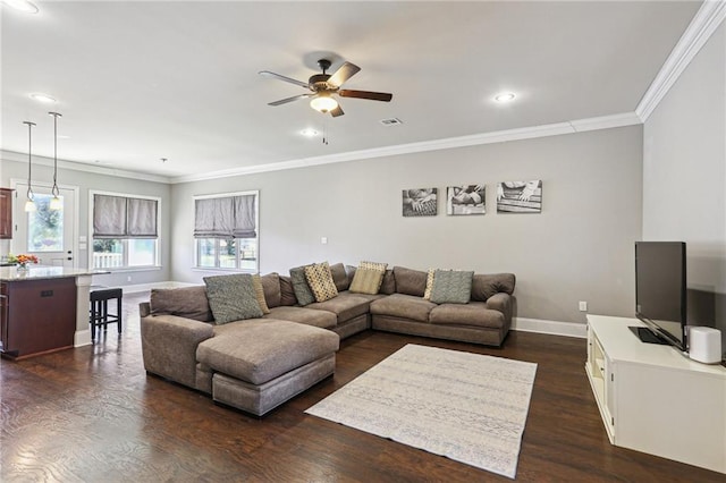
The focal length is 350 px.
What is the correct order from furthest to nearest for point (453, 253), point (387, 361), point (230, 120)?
point (453, 253) → point (230, 120) → point (387, 361)

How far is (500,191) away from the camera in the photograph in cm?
504

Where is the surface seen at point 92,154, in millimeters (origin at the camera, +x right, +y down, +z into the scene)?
(-4953, -1589, 6418)

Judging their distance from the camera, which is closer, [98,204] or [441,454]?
[441,454]

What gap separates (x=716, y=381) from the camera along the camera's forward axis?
196cm

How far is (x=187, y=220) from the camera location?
8.59 meters

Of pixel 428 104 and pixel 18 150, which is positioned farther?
pixel 18 150

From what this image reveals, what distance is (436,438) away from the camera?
7.43 ft

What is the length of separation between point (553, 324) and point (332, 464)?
3840 mm

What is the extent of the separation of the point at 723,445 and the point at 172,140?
6.64 meters

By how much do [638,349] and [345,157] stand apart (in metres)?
5.07

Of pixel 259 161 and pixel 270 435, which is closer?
pixel 270 435

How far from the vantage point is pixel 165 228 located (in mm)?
8812

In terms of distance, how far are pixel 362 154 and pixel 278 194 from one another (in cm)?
209

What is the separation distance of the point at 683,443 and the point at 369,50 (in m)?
3.38

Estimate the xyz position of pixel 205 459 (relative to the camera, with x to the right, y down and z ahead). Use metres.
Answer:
(-0.92, 1.27, 2.05)

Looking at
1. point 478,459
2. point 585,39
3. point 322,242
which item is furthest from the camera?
point 322,242

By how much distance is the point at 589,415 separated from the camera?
257 centimetres

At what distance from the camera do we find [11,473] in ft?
6.29

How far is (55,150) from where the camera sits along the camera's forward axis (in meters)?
5.71

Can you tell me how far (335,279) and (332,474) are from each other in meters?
3.60

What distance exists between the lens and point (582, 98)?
3779 mm

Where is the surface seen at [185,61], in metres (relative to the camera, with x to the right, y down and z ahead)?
(-1.53, -1.55, 3.03)
